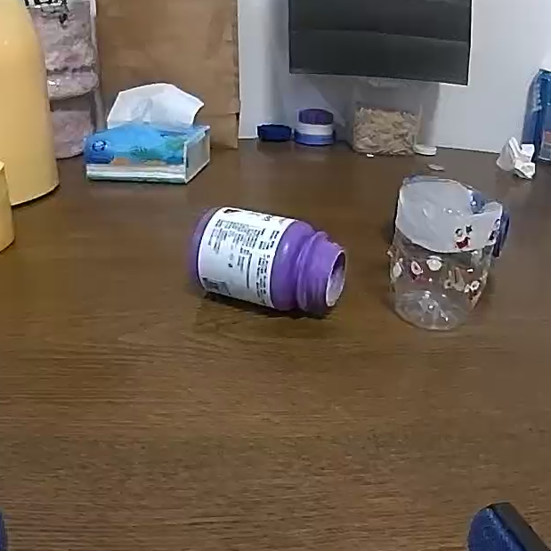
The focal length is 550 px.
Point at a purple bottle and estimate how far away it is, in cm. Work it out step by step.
Position in the image: (251, 255)
Endpoints: (258, 304), (278, 215)
Span in the image = sqrt((278 - 258)^2 + (304 - 215)^2) = 91 px
Real span ≈ 6.0 cm
Depth = focal length * real span / span in the image = 550 * 6.0 / 91 = 36.3 cm
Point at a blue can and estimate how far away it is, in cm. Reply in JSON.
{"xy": [548, 87], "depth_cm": 72.7}
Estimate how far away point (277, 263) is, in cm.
34.4
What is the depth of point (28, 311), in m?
0.39
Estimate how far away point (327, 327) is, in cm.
37.1
